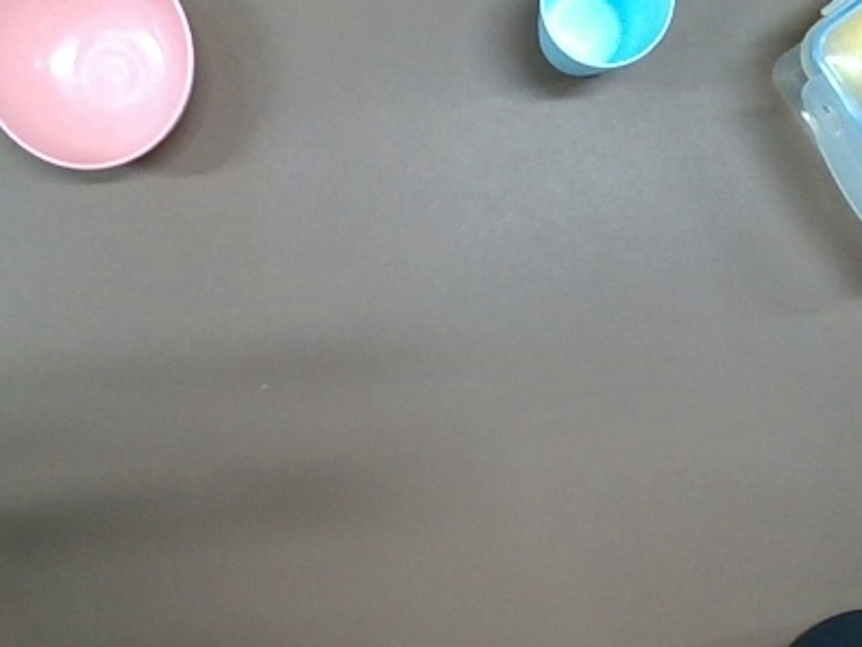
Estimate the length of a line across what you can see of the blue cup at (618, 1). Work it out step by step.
Physical size ≈ 8.4 cm
Edges: (540, 1), (673, 1)
Size in the image = 673 - 540 = 133 px
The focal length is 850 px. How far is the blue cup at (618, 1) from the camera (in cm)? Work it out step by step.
Distance = focal length · physical size / size in the image = 850 · 8.4 / 133 = 53.7 cm
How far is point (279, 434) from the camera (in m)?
0.592
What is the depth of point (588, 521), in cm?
60.4
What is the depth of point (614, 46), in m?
0.547
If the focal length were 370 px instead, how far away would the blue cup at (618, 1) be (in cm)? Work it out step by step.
Distance = focal length · physical size / size in the image = 370 · 8.4 / 133 = 23.4 cm
